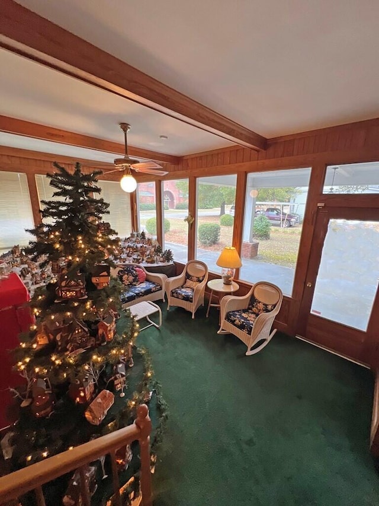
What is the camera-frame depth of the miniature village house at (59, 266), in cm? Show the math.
Opposite edges: (59, 258), (59, 273)
Real size across the line of sight ≈ 12.0 cm
Size in pixels = 273 - 258 = 15 px
Focal length ≈ 210 px
Depth = focal length · real size / size in pixels = 210 · 12.0 / 15 = 168.0 cm
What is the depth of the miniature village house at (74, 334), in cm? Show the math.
Opposite edges: (55, 338), (94, 338)
Real size across the line of sight ≈ 30.4 cm
Size in pixels = 94 - 55 = 39 px
Depth = focal length · real size / size in pixels = 210 · 30.4 / 39 = 163.7 cm
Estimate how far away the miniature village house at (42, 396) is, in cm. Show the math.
Opposite edges: (42, 379), (40, 418)
Real size across the line of sight ≈ 28.7 cm
Size in pixels = √((42 - 40)² + (418 - 379)²) = 39 px
Depth = focal length · real size / size in pixels = 210 · 28.7 / 39 = 154.5 cm
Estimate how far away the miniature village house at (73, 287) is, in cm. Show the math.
Opposite edges: (55, 289), (86, 289)
Real size across the line of sight ≈ 22.0 cm
Size in pixels = 86 - 55 = 31 px
Depth = focal length · real size / size in pixels = 210 · 22.0 / 31 = 149.0 cm
